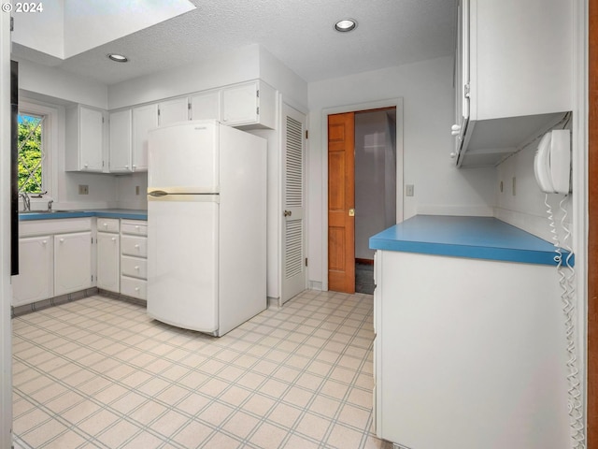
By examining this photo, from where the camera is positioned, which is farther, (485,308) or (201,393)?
(201,393)

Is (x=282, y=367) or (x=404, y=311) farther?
(x=282, y=367)

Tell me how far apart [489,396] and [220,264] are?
5.73 feet

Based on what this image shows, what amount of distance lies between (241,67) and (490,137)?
2127mm

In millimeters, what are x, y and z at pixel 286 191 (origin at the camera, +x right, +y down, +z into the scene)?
(-126, -331, 3014)

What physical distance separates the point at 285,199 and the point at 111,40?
6.59ft

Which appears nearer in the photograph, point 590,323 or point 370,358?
point 590,323

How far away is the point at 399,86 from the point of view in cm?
300

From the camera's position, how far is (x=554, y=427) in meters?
0.91

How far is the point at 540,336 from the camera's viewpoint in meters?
0.92

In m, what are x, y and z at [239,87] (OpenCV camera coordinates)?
(-0.53, -1.22, 2.69)

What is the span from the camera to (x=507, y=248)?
0.94m

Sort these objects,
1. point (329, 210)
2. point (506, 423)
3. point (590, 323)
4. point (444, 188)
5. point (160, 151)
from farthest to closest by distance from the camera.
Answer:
point (329, 210) > point (444, 188) > point (160, 151) > point (506, 423) > point (590, 323)

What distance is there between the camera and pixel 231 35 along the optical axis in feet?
8.02

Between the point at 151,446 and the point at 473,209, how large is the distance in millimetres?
2838

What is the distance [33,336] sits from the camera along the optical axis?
2240 millimetres

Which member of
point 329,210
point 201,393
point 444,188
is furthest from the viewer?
point 329,210

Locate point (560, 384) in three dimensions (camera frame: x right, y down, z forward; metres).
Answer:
(0.78, 0.48, 0.91)

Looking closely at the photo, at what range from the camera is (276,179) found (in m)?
2.89

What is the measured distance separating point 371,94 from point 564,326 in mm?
2771

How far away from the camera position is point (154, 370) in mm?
1800

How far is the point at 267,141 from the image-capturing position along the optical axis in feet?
9.43

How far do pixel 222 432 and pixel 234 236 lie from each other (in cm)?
135
